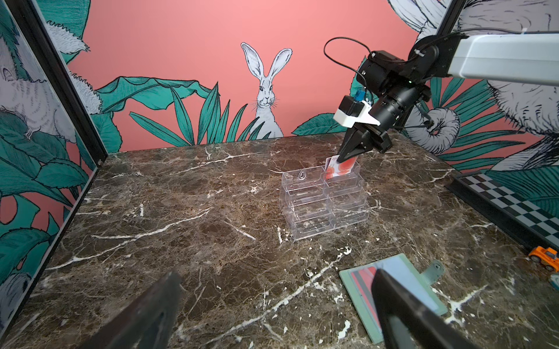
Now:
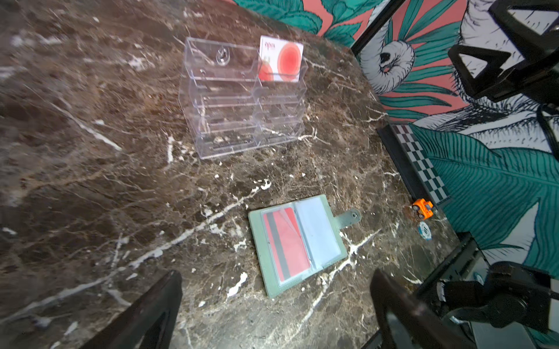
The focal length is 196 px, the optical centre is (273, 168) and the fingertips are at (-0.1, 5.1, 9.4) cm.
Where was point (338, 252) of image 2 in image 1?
[435, 307]
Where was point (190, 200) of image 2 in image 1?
[297, 266]
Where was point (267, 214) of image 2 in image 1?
[354, 273]
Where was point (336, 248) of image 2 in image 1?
[432, 303]
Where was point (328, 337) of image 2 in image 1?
out of view
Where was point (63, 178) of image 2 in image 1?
[234, 258]
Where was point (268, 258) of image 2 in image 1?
[364, 308]
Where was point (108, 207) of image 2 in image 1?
[255, 273]
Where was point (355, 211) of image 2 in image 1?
[438, 263]
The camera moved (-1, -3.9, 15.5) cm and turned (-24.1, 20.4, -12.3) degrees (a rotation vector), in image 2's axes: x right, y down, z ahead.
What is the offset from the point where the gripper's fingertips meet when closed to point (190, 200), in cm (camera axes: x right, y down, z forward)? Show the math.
In image 1: (297, 266)
Lens distortion: small, but non-square pixels can throw off triangulation
Depth by eye: about 25.3 cm
Right of the camera: about -10.7 cm
Down from the camera: about 3.8 cm
From the fingertips = (right, down, depth) - fingertips = (-10.7, 3.8, 25.3) - (-0.1, 5.1, 9.4) = (-10.6, -1.3, 15.9) cm
Would the fingertips close on that exact spot? no
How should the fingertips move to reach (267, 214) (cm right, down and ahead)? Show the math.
In image 1: (354, 273)
Lens distortion: small, but non-square pixels can throw off triangulation
Depth by eye: about 28.7 cm
Right of the camera: about -0.8 cm
Down from the camera: about 6.3 cm
From the fingertips = (right, down, depth) - fingertips = (-0.8, 6.3, 28.7) - (-0.1, 5.1, 9.4) = (-0.7, 1.2, 19.3) cm
Would the fingertips close on that exact spot? no
